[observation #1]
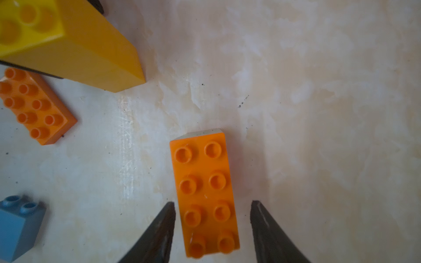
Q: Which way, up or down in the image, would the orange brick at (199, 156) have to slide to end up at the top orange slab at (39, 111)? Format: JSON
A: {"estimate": "up"}
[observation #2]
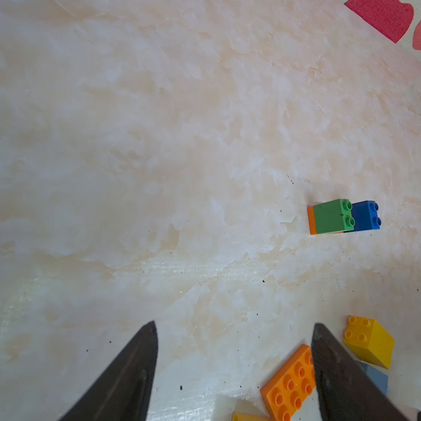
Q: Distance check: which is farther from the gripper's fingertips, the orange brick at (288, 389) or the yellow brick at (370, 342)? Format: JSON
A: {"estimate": "yellow brick"}
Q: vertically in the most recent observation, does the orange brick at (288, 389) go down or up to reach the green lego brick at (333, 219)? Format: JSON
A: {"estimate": "up"}
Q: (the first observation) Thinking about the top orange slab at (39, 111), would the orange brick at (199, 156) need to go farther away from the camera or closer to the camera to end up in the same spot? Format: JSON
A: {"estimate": "farther"}
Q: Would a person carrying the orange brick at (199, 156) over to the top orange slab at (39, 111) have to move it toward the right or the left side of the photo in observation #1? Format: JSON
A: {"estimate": "left"}
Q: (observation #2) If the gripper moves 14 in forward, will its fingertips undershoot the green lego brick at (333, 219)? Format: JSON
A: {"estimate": false}
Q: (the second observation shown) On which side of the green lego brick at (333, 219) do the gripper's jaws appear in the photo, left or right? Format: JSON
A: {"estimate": "left"}
